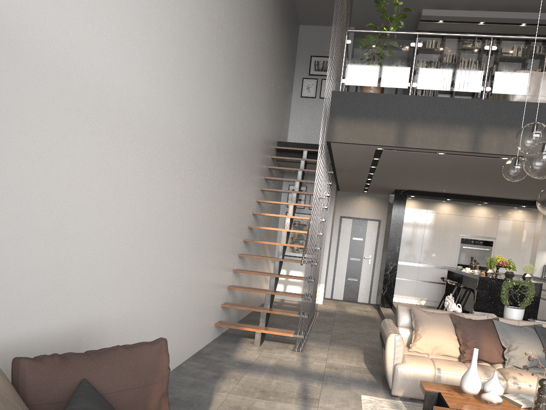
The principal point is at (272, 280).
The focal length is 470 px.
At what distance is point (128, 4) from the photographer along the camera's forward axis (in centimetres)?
304

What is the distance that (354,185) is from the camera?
9.91 m

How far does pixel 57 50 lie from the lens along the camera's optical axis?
2414 millimetres

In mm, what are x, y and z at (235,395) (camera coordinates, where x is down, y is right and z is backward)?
(1027, -333, -4199)

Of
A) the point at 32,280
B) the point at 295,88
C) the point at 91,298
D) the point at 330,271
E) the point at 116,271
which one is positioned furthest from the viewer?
the point at 330,271

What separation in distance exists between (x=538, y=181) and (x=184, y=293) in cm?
558

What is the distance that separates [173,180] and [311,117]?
22.4ft

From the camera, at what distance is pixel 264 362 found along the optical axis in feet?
17.6

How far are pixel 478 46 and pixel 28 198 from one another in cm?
526

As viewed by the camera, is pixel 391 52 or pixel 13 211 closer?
pixel 13 211

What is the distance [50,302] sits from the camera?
2607 mm

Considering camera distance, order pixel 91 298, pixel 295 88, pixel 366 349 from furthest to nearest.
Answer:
pixel 295 88 > pixel 366 349 > pixel 91 298

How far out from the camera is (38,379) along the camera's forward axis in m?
1.87

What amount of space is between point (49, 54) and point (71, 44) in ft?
0.68

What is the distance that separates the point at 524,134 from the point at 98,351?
3096 mm

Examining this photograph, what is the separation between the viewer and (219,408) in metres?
3.85

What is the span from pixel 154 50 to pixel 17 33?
151cm

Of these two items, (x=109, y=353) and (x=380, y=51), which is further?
(x=380, y=51)

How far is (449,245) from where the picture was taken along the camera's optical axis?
1007 cm

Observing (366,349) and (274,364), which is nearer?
(274,364)

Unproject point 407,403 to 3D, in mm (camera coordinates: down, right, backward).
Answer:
(1157, 1271, -4424)

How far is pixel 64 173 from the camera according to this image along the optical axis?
8.51ft

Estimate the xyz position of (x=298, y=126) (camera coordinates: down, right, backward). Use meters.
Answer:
(-3.38, 0.56, -10.25)
